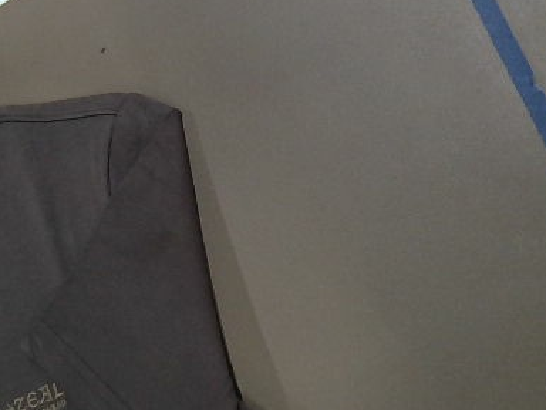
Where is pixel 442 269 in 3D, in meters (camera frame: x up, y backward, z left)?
(-0.031, -0.319, -0.082)

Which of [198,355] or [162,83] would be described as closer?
[198,355]

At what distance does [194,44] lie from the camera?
39.9 cm

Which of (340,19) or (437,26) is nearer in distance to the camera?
(437,26)

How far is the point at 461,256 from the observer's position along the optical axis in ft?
1.04

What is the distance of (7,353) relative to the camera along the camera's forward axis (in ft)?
1.35

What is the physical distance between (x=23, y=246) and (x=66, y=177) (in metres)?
0.05

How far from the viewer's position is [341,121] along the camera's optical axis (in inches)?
13.91

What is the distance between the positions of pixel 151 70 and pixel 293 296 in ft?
0.56

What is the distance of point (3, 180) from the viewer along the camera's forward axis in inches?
17.23

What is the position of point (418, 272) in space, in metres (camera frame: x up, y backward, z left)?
(-0.033, -0.324, -0.072)

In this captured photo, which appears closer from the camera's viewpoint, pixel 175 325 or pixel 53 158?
pixel 175 325

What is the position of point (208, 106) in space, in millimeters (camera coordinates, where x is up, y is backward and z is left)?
(58, -388, 38)

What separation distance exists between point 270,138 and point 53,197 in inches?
5.95

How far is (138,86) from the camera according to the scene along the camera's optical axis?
410 millimetres

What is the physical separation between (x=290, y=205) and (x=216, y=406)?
113 mm

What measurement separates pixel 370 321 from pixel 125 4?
25.5 cm

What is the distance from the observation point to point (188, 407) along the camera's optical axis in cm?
35.4

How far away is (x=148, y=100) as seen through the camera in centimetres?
40.3

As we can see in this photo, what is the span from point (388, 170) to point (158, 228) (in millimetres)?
138

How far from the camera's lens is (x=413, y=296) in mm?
322

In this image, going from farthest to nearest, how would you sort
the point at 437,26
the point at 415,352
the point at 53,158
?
the point at 53,158 → the point at 437,26 → the point at 415,352

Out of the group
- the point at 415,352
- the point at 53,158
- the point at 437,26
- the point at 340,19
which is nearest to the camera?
the point at 415,352
